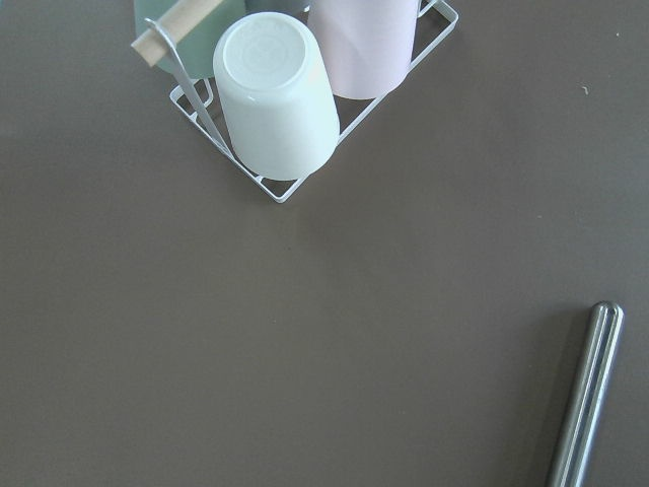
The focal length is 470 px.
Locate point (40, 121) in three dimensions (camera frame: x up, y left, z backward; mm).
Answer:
(110, 251, -414)

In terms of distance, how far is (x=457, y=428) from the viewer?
38.0 cm

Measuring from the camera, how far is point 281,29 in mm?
251

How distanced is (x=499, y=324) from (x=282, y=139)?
24.1 centimetres

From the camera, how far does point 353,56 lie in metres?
0.292

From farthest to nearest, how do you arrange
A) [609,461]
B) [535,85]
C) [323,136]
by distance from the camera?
1. [535,85]
2. [609,461]
3. [323,136]

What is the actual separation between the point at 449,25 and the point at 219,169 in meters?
0.241

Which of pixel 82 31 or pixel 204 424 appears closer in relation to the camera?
pixel 204 424

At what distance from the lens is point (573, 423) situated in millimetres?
369

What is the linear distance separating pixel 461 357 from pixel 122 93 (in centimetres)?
37.1

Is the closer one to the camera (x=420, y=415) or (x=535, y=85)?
(x=420, y=415)

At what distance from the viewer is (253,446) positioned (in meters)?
0.378

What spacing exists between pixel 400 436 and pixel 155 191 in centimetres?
28.9

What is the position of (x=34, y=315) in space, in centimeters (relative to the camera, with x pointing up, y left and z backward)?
(-5.7, 24.1, -39.2)

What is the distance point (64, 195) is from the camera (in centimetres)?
40.6

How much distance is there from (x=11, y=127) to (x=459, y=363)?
43.7cm

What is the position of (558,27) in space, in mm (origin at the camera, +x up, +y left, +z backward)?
(199, -212, -428)

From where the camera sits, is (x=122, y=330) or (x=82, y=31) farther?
(x=82, y=31)

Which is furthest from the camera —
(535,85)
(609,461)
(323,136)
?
(535,85)

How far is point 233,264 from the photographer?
39.8cm

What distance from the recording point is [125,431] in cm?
37.9

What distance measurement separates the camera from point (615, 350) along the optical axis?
376mm

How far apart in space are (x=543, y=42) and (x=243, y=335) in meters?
0.372
